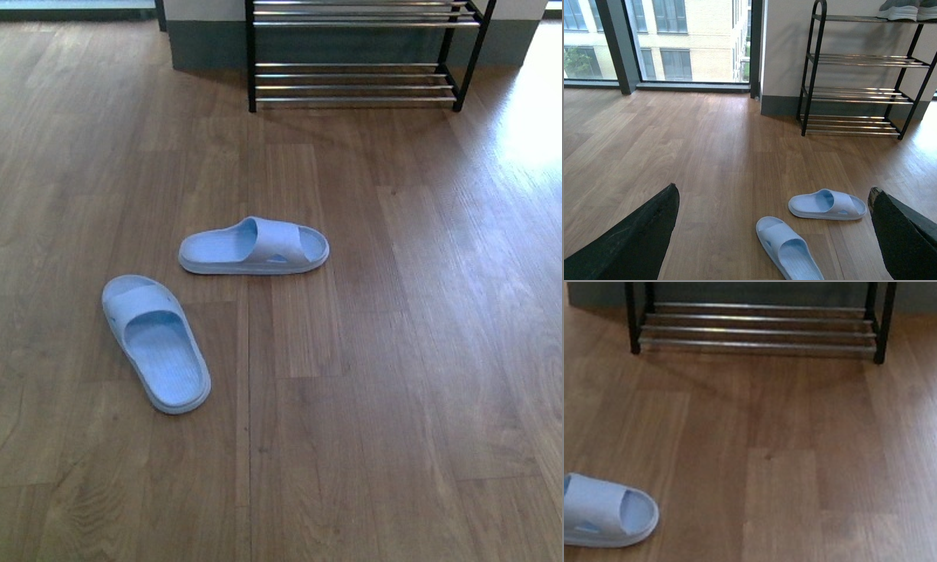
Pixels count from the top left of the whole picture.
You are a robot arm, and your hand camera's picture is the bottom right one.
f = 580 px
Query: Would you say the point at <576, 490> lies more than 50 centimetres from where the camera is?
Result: yes
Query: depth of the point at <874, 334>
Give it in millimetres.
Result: approximately 1271 millimetres
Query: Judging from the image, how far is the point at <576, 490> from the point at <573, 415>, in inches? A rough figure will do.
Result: approximately 11 inches
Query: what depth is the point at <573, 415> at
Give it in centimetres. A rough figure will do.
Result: approximately 98 centimetres
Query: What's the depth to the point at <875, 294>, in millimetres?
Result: approximately 1298 millimetres
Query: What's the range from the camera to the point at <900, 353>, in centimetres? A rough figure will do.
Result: approximately 122 centimetres
